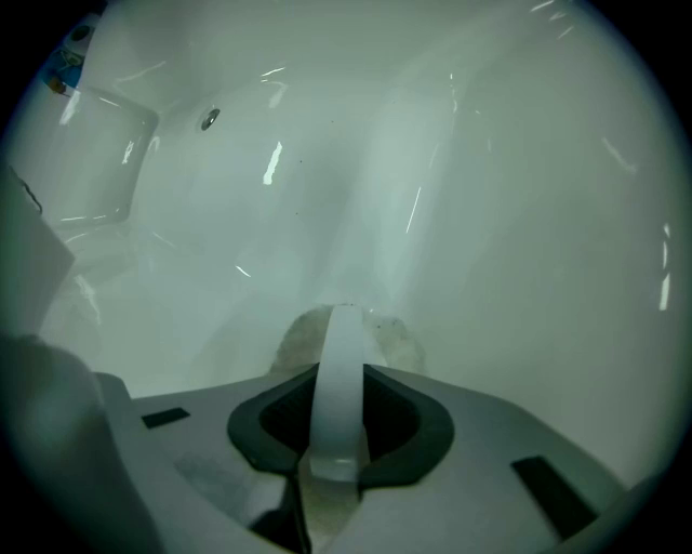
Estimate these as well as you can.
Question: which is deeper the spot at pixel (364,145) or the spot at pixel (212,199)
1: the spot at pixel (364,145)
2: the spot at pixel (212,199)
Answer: 2

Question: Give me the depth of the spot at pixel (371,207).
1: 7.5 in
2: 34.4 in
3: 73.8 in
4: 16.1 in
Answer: 1

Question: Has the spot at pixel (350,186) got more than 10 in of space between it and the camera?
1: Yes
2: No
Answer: 2

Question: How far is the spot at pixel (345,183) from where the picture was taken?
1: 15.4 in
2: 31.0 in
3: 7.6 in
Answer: 3

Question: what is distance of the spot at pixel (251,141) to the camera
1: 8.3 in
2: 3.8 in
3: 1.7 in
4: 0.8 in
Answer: 1

